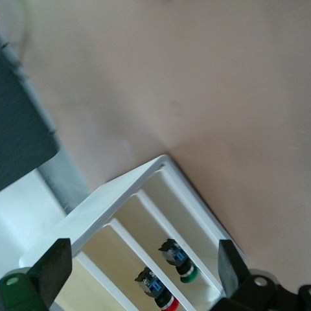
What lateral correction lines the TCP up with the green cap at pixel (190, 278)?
63 millimetres to the right

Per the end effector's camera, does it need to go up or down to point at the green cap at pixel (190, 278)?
Down

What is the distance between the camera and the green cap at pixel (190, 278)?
449 millimetres

